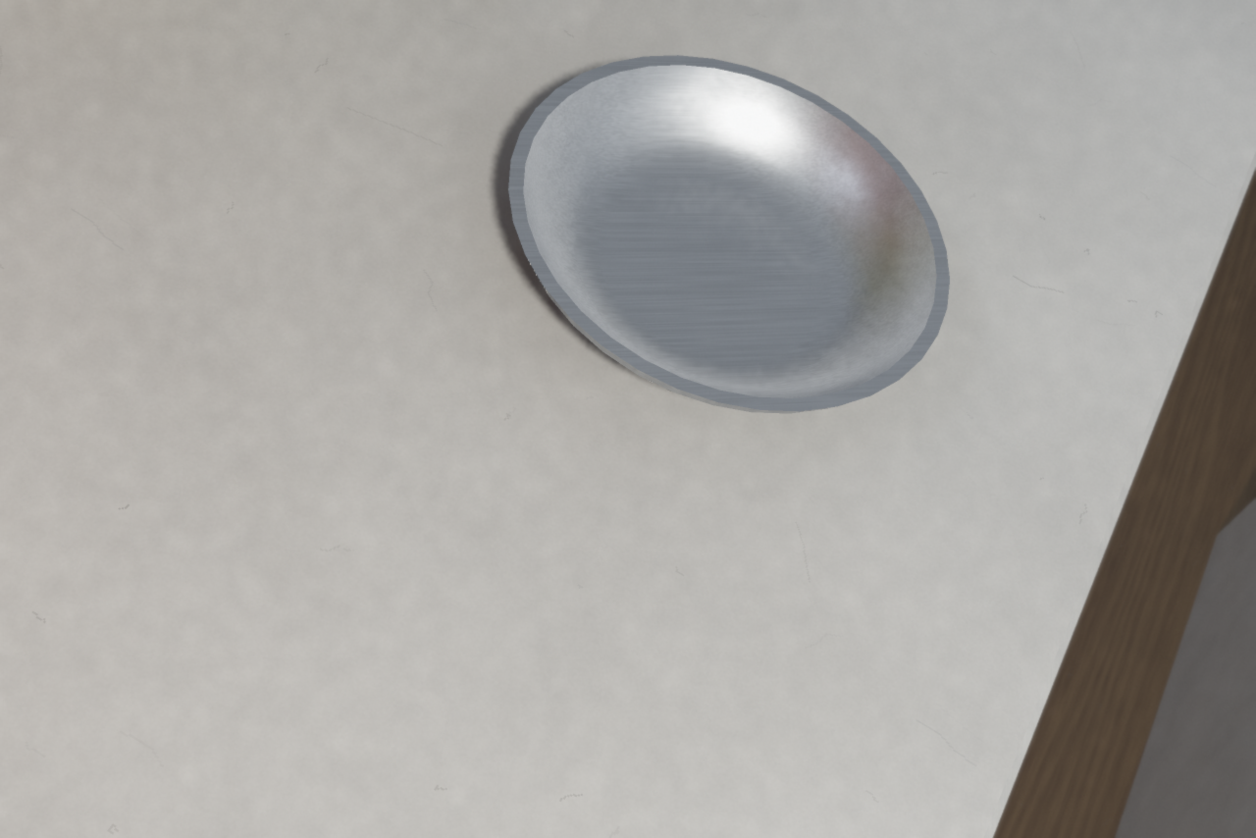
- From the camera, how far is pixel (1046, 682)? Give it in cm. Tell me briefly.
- Roughly 33.3 cm from the viewpoint.
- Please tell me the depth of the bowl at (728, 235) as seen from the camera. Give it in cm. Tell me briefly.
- Maybe 37.3 cm.
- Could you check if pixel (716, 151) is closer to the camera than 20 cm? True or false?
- False
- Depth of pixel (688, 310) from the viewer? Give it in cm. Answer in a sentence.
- It's roughly 35.7 cm from the lens.
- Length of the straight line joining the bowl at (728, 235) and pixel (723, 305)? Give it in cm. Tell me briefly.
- Approximately 2.0 cm.
